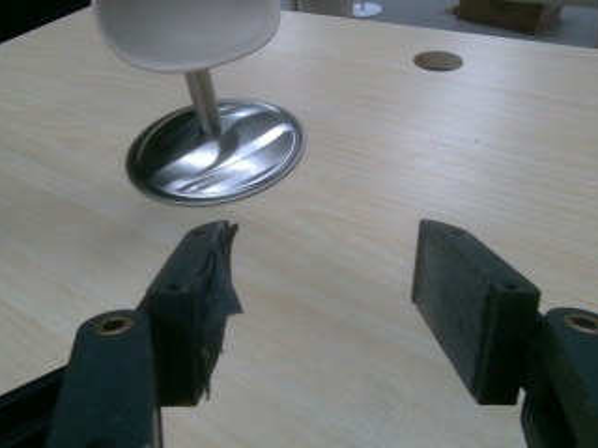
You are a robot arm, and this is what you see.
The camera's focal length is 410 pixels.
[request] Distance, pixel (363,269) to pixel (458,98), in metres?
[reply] Around 0.218 metres.
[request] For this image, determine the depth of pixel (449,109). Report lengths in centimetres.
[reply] 35.9 centimetres.
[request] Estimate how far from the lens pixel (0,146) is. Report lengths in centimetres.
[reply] That's 35.9 centimetres.
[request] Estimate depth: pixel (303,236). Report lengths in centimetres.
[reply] Pixel (303,236) sits about 26.6 centimetres away.
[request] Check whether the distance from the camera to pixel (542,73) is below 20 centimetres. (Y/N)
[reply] N.
